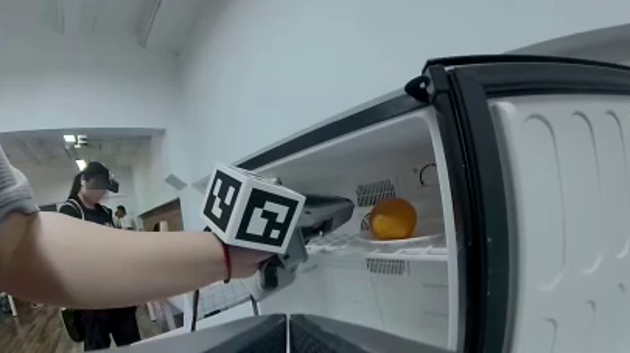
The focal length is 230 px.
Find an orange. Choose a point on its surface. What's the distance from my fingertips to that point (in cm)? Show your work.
Where the fingertips would meet: at (270, 312), depth: about 10.7 cm
Orange: at (394, 216), depth: about 31.7 cm
Ahead = object depth - fingertip depth = 31.7 - 10.7 = 21.0 cm
Right of the fingertips: about 16.3 cm
Down from the fingertips: about -3.1 cm
Total distance = sqrt(ahead^2 + right^2 + down^2) = sqrt(21.0^2 + 16.3^2 + (-3.1)^2) = 26.8 cm
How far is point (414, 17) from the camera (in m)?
0.657
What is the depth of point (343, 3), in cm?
86.7
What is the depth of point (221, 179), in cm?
23.2
